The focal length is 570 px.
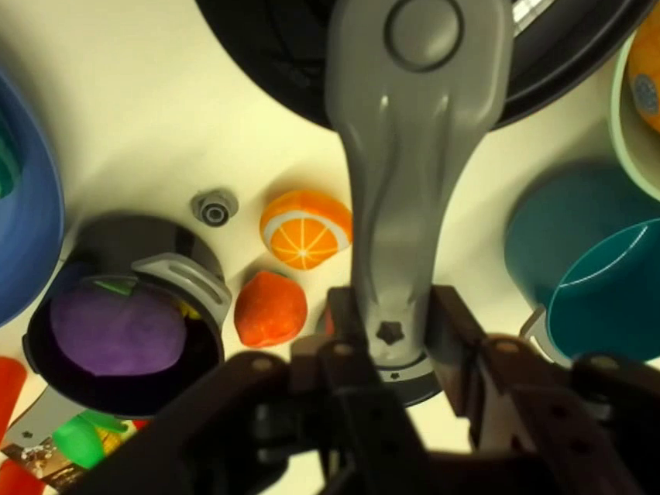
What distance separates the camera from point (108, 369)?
34.4cm

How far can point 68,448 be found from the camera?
0.420 meters

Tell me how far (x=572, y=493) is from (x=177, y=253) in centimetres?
25.9

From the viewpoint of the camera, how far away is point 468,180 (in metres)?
0.390

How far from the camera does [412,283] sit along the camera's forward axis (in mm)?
164

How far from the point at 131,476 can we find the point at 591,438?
73mm

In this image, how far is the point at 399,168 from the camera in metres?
0.148

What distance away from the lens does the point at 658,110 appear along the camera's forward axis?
0.318 meters

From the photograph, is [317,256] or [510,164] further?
[510,164]

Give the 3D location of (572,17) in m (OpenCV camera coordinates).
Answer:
(0.059, -0.057, 0.146)

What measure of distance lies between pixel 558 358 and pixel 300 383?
298 millimetres

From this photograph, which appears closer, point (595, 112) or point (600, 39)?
point (600, 39)

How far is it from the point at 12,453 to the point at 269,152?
1.114ft

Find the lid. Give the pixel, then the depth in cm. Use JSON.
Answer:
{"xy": [266, 59], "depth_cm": 15.1}

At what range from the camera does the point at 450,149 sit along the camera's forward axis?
14.6cm

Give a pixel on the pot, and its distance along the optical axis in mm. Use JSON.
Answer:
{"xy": [138, 237], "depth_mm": 337}

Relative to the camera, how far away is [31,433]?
14.64 inches

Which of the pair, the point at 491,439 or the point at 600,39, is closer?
the point at 491,439

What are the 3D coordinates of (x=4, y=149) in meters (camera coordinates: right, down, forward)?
(-0.181, -0.055, 0.302)
